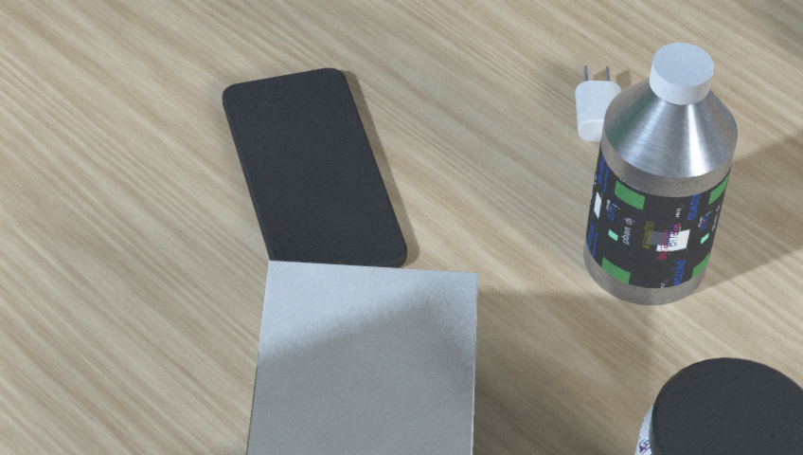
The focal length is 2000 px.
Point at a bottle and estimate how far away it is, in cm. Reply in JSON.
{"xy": [660, 181], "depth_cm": 99.2}
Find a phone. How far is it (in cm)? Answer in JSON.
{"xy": [312, 171], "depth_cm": 111.1}
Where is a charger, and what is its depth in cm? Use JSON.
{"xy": [594, 104], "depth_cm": 113.6}
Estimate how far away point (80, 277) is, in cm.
106.8
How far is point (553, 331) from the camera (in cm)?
105.5
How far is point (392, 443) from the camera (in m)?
0.90
